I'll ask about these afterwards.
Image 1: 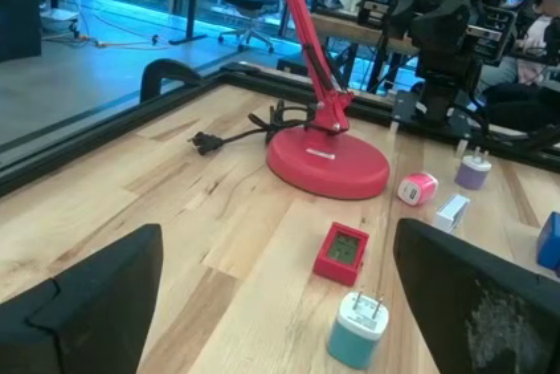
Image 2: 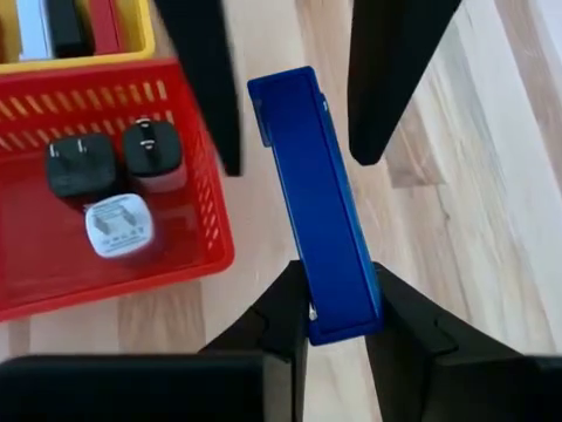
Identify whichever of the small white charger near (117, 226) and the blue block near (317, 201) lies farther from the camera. The small white charger.
